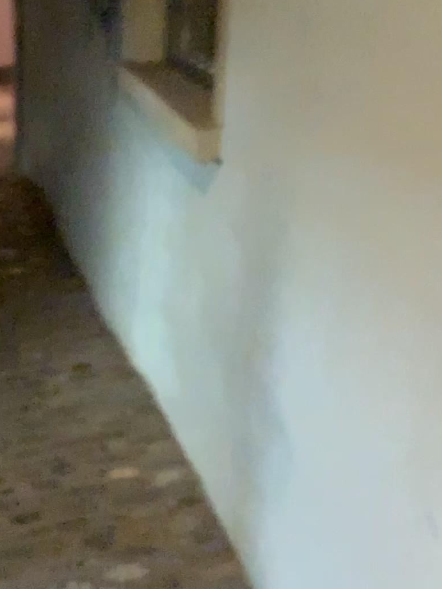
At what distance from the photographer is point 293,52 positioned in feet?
6.49

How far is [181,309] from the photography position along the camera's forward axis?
3073 mm

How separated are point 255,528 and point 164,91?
1.47m

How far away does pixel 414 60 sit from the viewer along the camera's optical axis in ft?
4.69

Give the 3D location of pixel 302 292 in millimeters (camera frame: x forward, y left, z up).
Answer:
(1970, -172, 4)

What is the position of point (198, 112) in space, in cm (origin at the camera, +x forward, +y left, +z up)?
(287, 7, 57)

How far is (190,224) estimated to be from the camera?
2.99 m

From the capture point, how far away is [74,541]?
2.39 m

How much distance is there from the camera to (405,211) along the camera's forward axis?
1.49 m

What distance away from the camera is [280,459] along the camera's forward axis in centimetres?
211

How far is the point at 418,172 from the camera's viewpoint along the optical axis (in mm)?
1435

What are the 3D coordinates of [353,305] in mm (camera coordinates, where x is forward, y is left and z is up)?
(1702, -242, -19)

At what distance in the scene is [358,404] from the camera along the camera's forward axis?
1687mm

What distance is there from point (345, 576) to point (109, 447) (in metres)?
1.26
